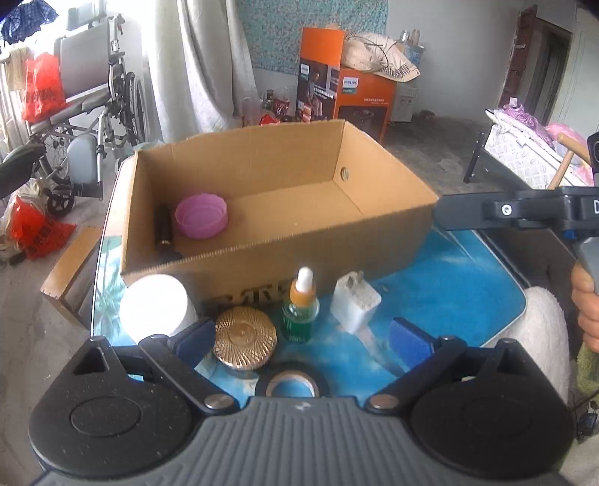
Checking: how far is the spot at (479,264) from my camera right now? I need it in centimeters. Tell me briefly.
Somewhere near 38.2cm.
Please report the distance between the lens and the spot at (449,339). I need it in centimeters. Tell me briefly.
Close to 9.0cm.
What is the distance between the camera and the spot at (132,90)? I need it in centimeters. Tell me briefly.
About 107.4cm from the camera.
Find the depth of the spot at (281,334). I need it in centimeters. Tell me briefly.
It's 27.7cm away.
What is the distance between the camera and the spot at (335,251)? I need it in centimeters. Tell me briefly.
The spot at (335,251) sits about 25.8cm away.
